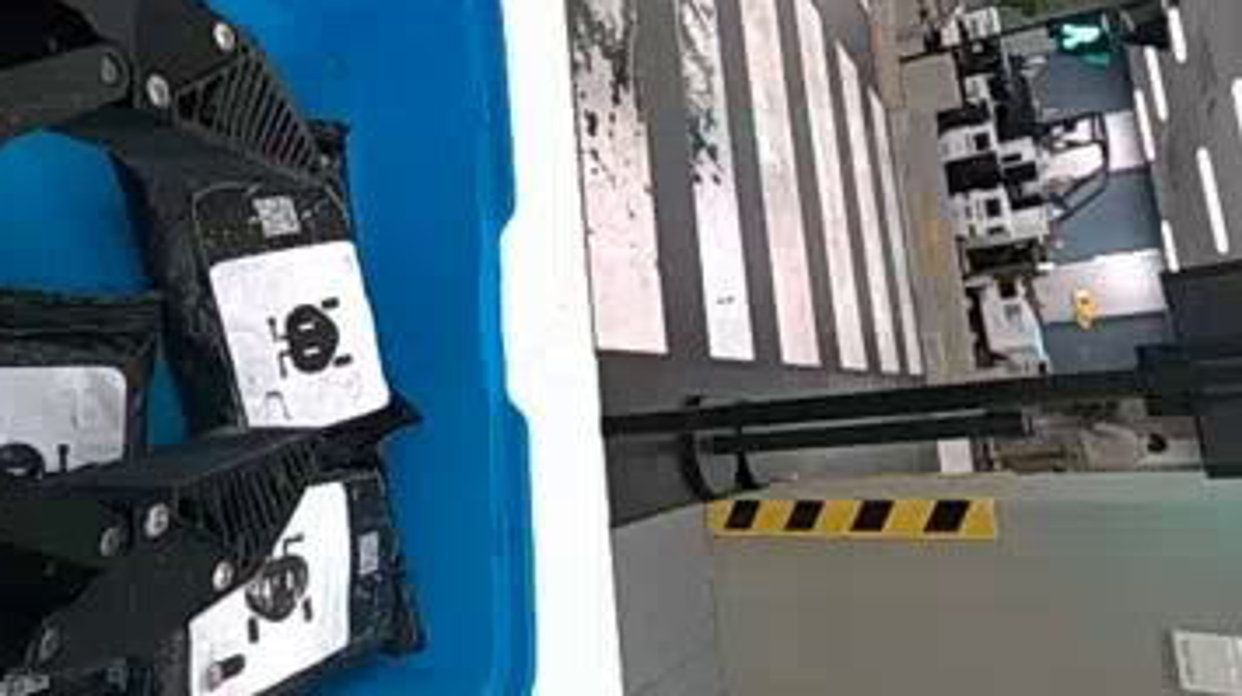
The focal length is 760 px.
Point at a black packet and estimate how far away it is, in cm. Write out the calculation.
Pixel: (246, 243)
Edges: (168, 303), (357, 267)
Size in pixels = √((357 - 168)² + (303 - 267)²) = 192 px
Actual size ≈ 6.6 cm
Depth = focal length · actual size / size in pixels = 760 · 6.6 / 192 = 26.1 cm
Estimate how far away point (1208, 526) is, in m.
1.58
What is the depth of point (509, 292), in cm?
44.2
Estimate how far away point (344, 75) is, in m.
0.35
